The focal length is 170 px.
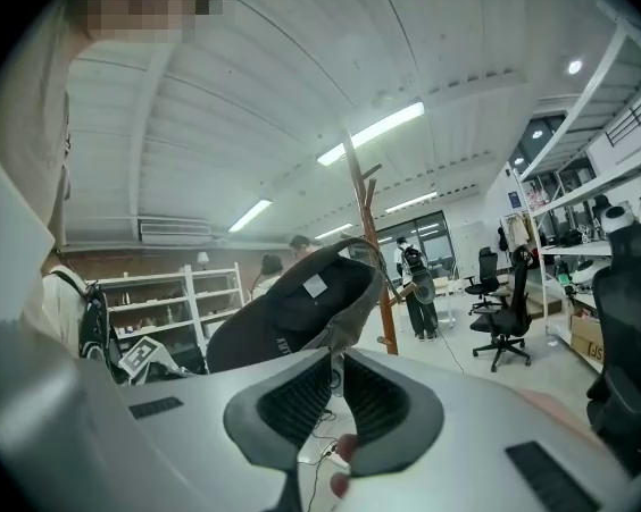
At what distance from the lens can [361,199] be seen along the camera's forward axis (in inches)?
18.89

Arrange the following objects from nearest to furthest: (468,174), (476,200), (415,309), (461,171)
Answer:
(415,309), (461,171), (468,174), (476,200)

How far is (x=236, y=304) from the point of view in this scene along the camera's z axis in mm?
3703

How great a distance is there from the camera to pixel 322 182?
9.417 feet

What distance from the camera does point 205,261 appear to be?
305.3 centimetres

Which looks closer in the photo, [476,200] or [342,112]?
[342,112]

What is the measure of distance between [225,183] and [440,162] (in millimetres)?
3694

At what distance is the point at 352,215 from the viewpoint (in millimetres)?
4195

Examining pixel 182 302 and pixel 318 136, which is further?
pixel 182 302

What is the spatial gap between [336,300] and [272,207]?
344.2 cm

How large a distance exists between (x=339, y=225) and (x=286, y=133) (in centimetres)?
299.5

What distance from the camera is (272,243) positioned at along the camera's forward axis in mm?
4825

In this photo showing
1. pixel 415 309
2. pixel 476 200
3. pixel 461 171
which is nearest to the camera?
pixel 415 309

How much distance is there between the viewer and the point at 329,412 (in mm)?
1299

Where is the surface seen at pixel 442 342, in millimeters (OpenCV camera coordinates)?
(1732, 1233, 1924)

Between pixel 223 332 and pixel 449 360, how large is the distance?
7.710ft

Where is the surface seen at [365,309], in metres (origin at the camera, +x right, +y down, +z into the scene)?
(0.051, 0.061, 0.185)

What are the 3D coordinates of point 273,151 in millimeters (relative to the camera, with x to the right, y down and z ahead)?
(-600, -1294, 1949)

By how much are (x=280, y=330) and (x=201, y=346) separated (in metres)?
3.423

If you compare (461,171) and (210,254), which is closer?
(461,171)

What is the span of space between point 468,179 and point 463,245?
5.718 feet

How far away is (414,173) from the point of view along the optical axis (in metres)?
2.903

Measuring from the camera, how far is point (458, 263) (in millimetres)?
3798
